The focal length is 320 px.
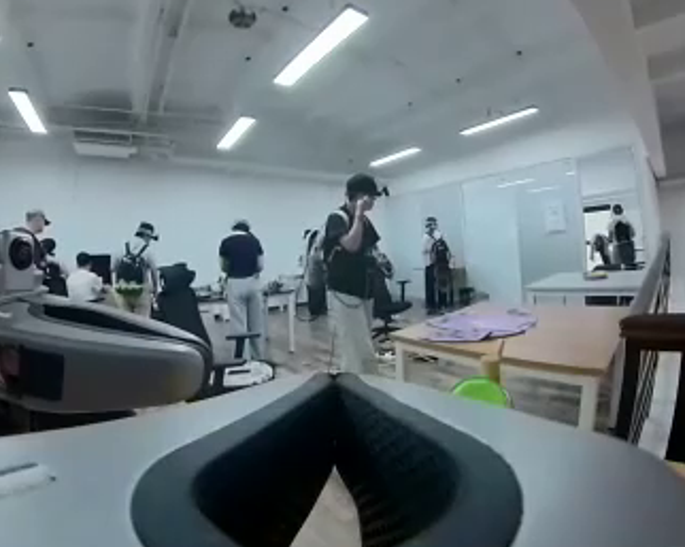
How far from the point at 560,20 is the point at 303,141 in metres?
4.57

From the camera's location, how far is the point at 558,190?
431.2cm

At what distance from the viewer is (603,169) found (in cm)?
396.2

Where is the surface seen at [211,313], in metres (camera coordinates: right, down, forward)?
(-2.233, 0.740, 5.340)

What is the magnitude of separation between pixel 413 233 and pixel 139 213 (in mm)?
5054

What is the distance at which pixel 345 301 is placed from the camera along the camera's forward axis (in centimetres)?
215.6

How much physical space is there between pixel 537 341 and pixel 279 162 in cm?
517.7

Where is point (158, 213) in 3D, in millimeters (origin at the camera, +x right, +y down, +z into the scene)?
(-3002, -886, 4709)

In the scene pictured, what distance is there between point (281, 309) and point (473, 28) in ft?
17.50

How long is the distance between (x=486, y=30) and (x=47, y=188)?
6.59 meters

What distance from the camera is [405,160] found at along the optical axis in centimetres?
631.5

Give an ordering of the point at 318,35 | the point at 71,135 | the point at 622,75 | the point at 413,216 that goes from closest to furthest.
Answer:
the point at 622,75 → the point at 318,35 → the point at 71,135 → the point at 413,216

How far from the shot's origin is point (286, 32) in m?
2.83

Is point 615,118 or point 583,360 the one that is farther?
point 615,118

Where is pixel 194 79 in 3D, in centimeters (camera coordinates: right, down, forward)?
(-201.1, -253.5, 353.7)

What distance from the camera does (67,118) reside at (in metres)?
3.40

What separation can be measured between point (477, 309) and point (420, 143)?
4.99 m

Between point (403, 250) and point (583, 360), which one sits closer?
point (583, 360)

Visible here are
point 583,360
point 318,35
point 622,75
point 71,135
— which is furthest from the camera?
point 71,135

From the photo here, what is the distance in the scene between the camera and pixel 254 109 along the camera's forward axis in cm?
465.2

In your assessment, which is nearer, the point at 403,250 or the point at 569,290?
the point at 569,290

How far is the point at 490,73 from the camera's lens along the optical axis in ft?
12.80

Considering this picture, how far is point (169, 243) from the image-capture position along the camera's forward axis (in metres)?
4.83
